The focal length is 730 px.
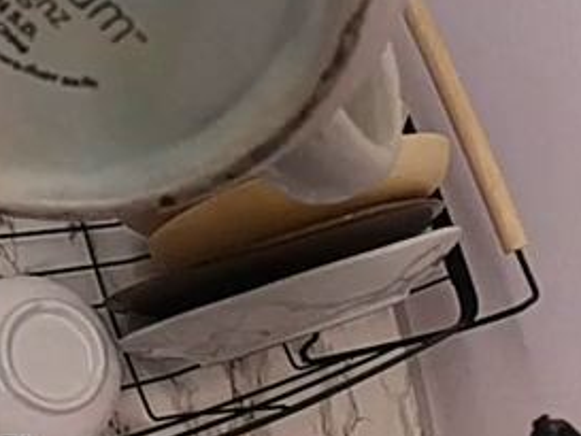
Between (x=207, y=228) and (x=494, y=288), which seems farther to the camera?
(x=494, y=288)

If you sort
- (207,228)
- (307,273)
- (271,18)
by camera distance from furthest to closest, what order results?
1. (207,228)
2. (307,273)
3. (271,18)

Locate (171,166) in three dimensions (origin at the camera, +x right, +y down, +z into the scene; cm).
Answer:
(-1.4, -0.6, 8.6)

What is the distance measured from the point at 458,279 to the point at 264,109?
0.437 m

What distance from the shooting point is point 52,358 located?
14.06 inches

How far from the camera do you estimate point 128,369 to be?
0.469 metres

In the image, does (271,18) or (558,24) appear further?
(558,24)

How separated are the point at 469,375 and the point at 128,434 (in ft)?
1.088

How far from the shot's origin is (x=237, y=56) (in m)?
0.076

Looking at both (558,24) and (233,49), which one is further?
(558,24)

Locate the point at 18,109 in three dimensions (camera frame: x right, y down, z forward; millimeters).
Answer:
(-31, -12, 78)

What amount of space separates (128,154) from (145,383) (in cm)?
39.8

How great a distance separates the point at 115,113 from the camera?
80 millimetres

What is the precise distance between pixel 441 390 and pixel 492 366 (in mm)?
60

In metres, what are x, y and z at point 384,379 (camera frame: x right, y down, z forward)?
(0.082, 0.143, 0.637)

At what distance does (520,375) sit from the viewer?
61.6 centimetres

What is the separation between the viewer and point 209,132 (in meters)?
0.083

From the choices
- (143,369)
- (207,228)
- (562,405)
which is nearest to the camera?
(207,228)

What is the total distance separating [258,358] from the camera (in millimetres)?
549

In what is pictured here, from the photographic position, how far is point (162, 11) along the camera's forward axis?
72 mm

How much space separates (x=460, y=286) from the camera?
1.625 feet

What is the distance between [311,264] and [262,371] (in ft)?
0.734

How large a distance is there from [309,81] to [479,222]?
1.979 ft
